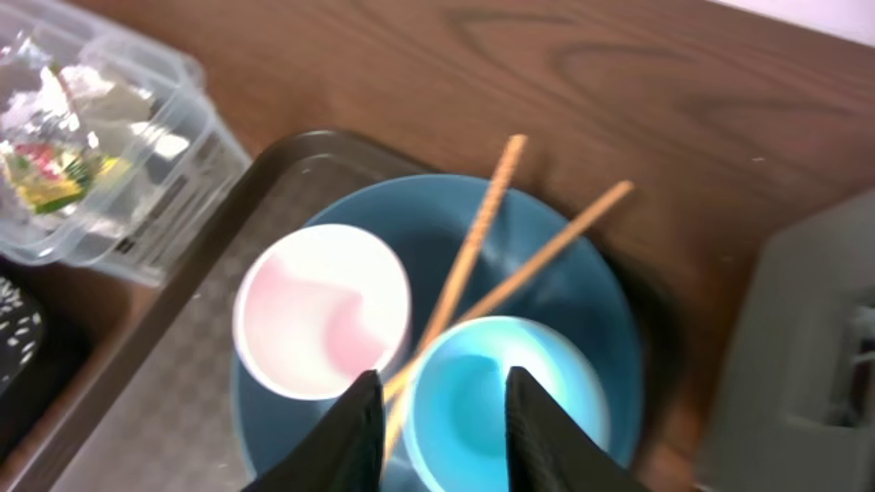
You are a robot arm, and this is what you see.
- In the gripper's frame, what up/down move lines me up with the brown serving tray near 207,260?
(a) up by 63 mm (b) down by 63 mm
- (b) down by 63 mm
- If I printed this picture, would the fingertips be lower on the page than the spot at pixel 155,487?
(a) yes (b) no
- (b) no
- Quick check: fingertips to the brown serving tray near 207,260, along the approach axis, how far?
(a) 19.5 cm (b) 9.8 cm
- (a) 19.5 cm
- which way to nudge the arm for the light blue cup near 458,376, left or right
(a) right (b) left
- (a) right
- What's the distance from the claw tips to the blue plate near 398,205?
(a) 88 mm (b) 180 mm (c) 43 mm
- (b) 180 mm
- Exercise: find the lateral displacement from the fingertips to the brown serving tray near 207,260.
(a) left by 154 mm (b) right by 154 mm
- (a) left by 154 mm
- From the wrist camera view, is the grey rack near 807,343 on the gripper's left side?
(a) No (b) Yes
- (a) No
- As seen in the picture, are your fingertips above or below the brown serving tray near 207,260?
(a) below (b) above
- (a) below
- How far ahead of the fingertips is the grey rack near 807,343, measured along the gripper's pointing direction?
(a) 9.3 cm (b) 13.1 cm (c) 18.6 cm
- (a) 9.3 cm
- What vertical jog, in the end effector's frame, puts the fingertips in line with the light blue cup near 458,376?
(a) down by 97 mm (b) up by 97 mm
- (a) down by 97 mm
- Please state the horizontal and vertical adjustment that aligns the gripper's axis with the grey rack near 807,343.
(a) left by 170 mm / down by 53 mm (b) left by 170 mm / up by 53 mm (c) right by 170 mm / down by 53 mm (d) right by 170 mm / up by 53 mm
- (c) right by 170 mm / down by 53 mm
